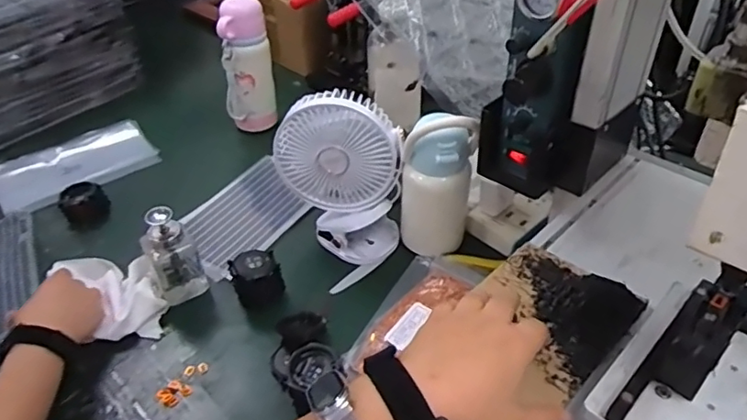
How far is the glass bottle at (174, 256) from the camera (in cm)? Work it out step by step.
Edge pixels: (154, 206), (188, 300)
True size ≈ 11.6 cm
Apparent size = √((188 − 154)² + (300 − 206)²) = 100 px
Focal length ≈ 570 px
Depth = focal length × true size ÷ apparent size = 570 × 11.6 ÷ 100 = 66.1 cm
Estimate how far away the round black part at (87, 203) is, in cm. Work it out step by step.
Edge pixels: (57, 205), (110, 205)
True size ≈ 7.5 cm
Apparent size = 110 − 57 = 53 px
Depth = focal length × true size ÷ apparent size = 570 × 7.5 ÷ 53 = 80.7 cm
